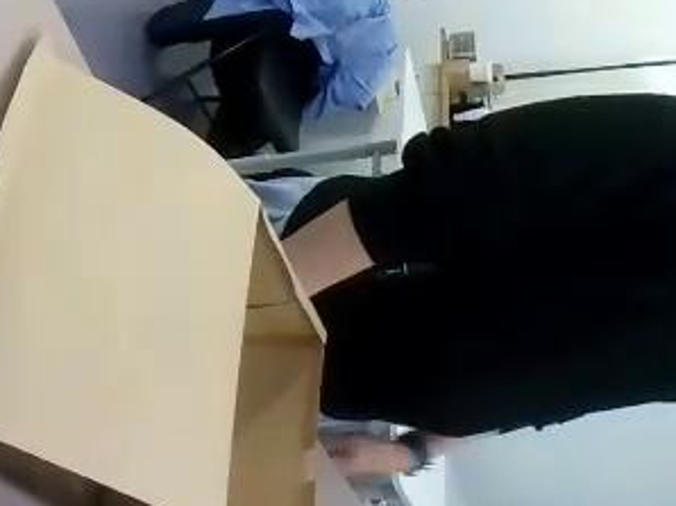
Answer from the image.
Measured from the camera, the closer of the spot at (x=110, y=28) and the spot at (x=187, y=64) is the spot at (x=110, y=28).
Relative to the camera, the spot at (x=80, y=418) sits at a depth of 38 cm.
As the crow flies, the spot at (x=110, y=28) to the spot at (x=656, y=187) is 153 cm.
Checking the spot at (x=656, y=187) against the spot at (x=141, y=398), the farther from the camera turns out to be the spot at (x=656, y=187).
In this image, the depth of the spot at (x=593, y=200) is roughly 79 cm.
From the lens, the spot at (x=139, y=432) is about 41 cm away.
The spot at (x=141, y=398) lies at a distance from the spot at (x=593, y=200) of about 53 cm.
